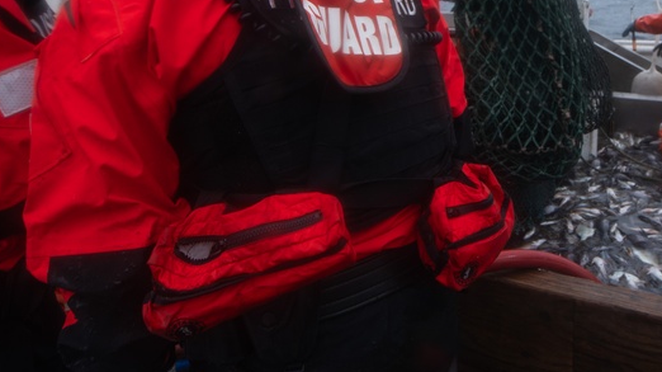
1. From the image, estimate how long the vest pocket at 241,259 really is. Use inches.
That's around 10.9 inches.
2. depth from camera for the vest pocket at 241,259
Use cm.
Looks like 89.2 centimetres.
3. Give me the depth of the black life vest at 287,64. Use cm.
It's roughly 93.8 centimetres from the lens.
